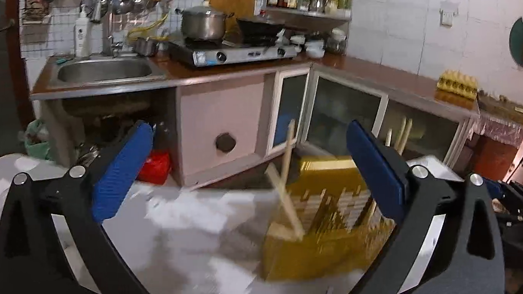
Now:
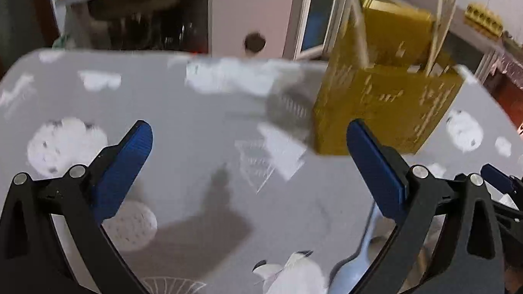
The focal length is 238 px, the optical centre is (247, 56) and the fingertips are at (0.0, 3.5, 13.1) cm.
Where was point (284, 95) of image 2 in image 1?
[236, 230]
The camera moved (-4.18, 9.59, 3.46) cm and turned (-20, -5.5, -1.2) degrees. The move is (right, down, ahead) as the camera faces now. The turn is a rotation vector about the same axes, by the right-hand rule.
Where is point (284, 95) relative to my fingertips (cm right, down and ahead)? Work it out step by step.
Match in image 1: (236, 230)
Lens distortion: too large to triangulate
Depth by eye ~ 32.8 cm
Right of the camera = (x - centre x) * depth / focal length = (284 - 247) * 32.8 / 238 = 5.1 cm
Down from the camera = (y - centre y) * depth / focal length = (95 - 56) * 32.8 / 238 = 5.4 cm
Offset = (right, down, depth) - fingertips = (5.1, 5.4, 32.8) - (0.0, 3.5, 13.1) = (5.1, 1.9, 19.7) cm
Between the fingers? no
